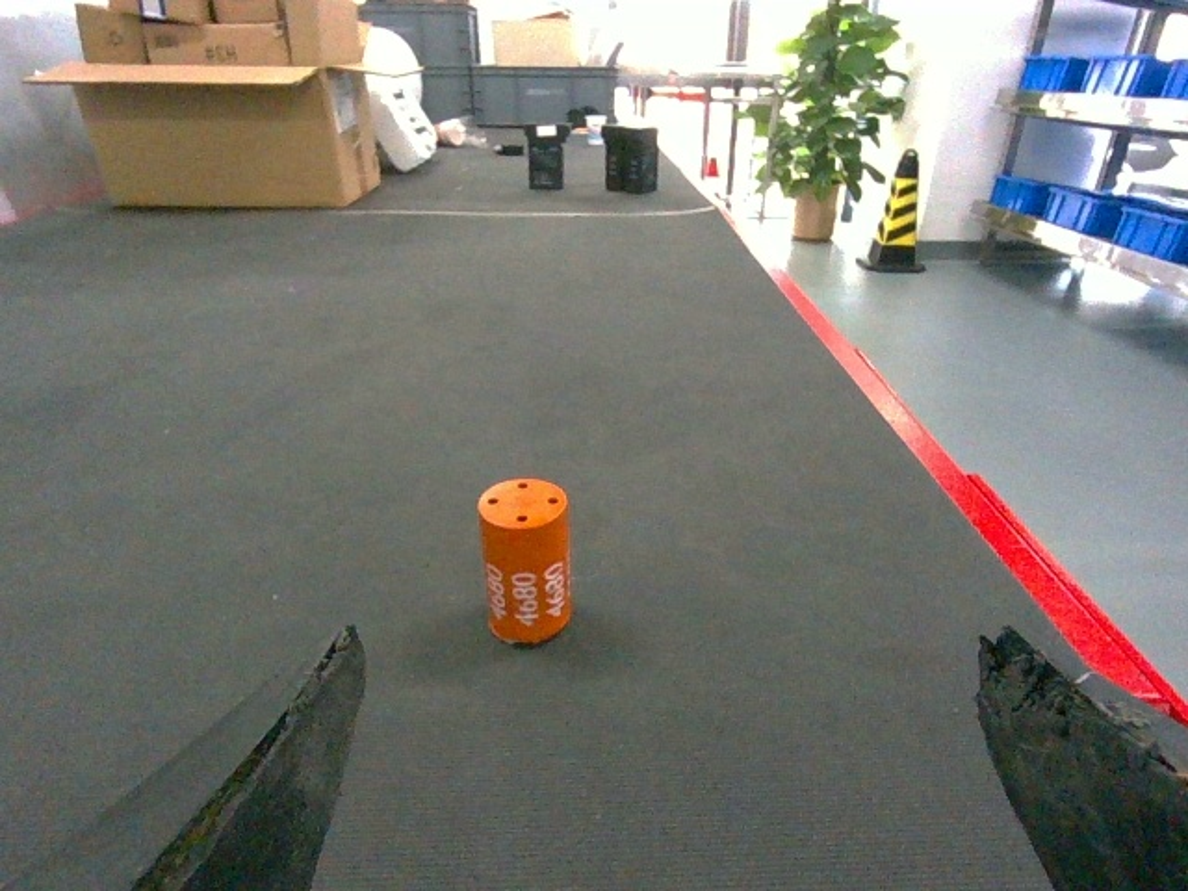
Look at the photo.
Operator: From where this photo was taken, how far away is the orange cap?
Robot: 14 inches
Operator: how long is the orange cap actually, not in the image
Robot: 3 inches
